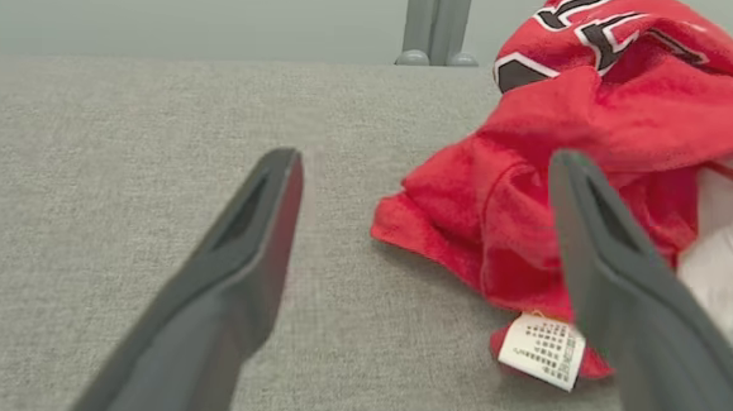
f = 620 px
| point (582, 92) depth value (inches) | 8.0 |
| depth order point (68, 48) vs point (619, 345) - farther | point (68, 48) |
| point (724, 380) depth estimate (inches) | 2.5 |
| distance point (275, 111) to point (68, 48) (inches) | 16.8 |
| direct distance point (724, 380)–point (666, 315) (inches) | 0.4 |
| depth of point (343, 291) (inches) | 9.9 |
| lens-to-point (275, 111) distance (inches) | 13.9 |
